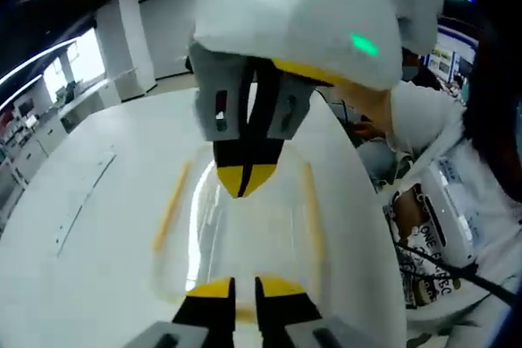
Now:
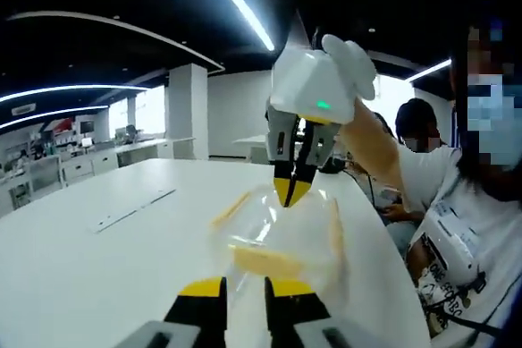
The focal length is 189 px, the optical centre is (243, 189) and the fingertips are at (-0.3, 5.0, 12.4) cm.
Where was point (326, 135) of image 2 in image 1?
[301, 92]
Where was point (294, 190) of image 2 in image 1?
[250, 178]
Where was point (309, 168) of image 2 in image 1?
[273, 142]
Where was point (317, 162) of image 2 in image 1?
[285, 131]
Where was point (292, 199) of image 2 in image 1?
[249, 187]
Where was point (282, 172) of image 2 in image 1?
[228, 158]
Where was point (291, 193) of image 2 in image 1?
[247, 182]
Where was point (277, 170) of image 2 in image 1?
[221, 156]
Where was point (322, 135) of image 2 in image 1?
[293, 91]
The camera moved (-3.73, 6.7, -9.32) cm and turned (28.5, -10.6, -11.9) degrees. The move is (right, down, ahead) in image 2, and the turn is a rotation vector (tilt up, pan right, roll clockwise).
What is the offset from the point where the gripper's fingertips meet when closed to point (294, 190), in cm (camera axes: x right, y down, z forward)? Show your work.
In image 1: (250, 178)
Lens distortion: small
Corrected for the turn = (250, 178) rotated by (-28.5, 10.6, 11.9) degrees = (280, 285)
Shift in y = 285 - 190 = 95 px
Pixels from centre = 285 - 189 = 96 px
Depth = (focal length * move down - pixels from centre * move ahead) / shift = (189 * 6.7 - 96 * (-9.32)) / 95 = (1266.3 - (-894.72)) / 95 = 2161.02 / 95 = 22.7 cm
Right of the camera ≈ 6.3 cm
Down from the camera ≈ 0.2 cm
Offset = (right, down, depth) - fingertips = (6.3, 0.2, 22.7) - (-0.3, 5.0, 12.4) = (6.6, -4.8, 10.3) cm
Is that point where the fingertips would close? no
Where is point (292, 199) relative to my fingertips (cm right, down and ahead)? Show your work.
In image 1: (249, 187)
Lens distortion: small
Corrected for the turn = (249, 187) rotated by (-28.5, 10.6, 11.9) degrees = (278, 296)
Shift in y = 296 - 199 = 97 px
Pixels from centre = 296 - 189 = 107 px
Depth = (focal length * move down - pixels from centre * move ahead) / shift = (189 * 6.7 - 107 * (-9.32)) / 97 = (1266.3 - (-997.24)) / 97 = 2263.54 / 97 = 23.3 cm
Right of the camera = (x - centre x) * depth / focal length = (292 - 243) * 23.3 / 189 = 6.0 cm
Down from the camera = (y - centre y) * depth / focal length = (199 - 189) * 23.3 / 189 = 1.2 cm
Offset = (right, down, depth) - fingertips = (6.0, 1.2, 23.3) - (-0.3, 5.0, 12.4) = (6.3, -3.8, 10.9) cm
Is that point where the fingertips would close? no
